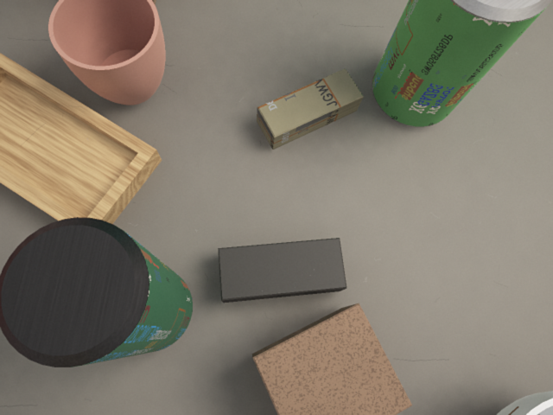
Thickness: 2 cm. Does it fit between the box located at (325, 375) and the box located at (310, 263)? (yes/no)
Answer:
No
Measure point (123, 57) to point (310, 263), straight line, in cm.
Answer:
21
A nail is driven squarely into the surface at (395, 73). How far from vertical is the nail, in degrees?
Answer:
90
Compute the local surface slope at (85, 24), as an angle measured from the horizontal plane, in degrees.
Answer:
83
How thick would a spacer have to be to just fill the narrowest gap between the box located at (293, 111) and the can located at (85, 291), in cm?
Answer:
11
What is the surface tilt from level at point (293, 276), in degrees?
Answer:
0
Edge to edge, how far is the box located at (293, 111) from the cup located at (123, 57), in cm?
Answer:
7
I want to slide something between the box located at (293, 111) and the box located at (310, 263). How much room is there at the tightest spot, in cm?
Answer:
7
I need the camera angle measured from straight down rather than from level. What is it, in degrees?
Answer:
17
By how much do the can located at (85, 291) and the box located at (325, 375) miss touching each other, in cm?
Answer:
4
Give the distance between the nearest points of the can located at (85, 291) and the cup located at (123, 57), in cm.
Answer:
11
